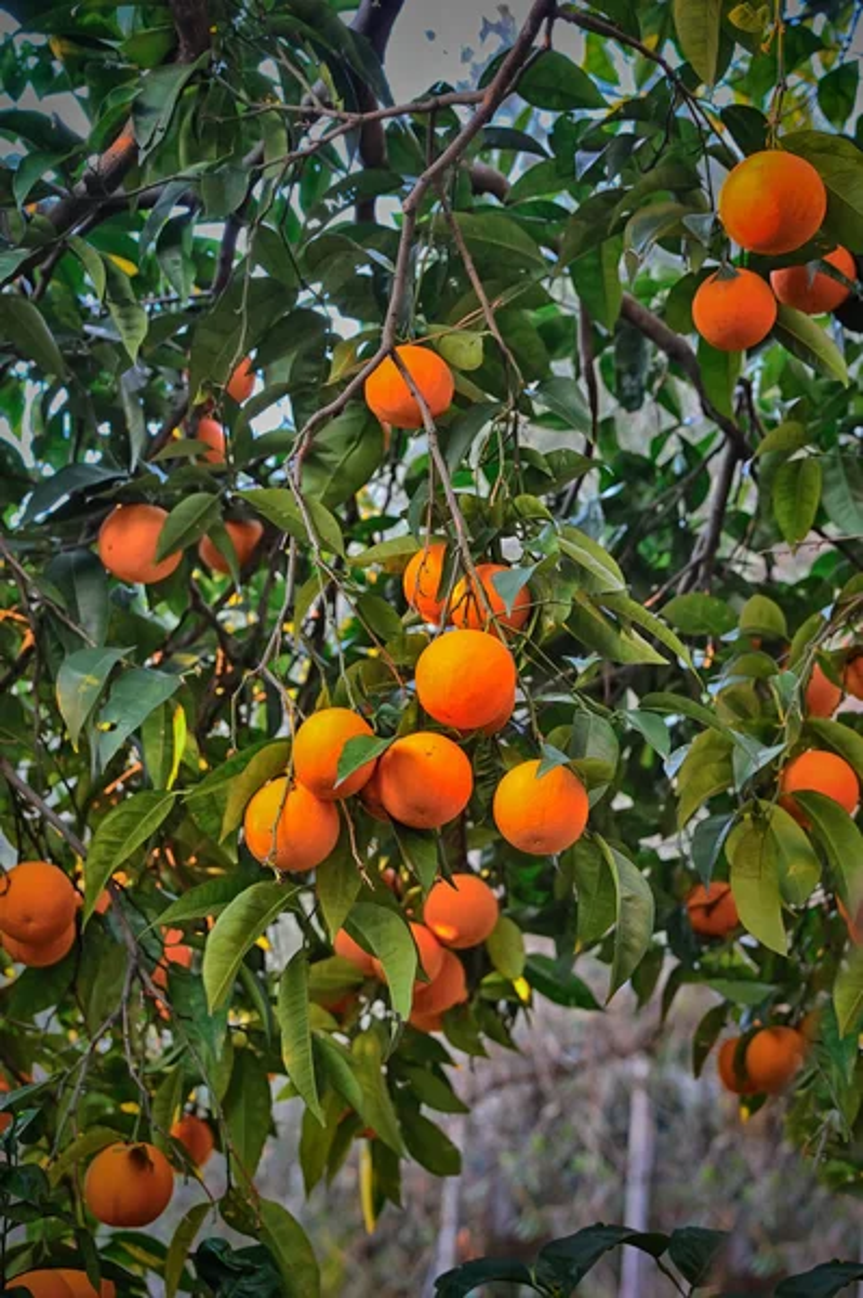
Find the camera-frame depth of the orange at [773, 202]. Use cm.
approximately 164 centimetres
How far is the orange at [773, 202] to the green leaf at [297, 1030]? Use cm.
approximately 65 centimetres
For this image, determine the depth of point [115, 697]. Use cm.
approximately 169 centimetres
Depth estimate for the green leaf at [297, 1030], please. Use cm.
approximately 155 centimetres
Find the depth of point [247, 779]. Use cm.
approximately 155 centimetres
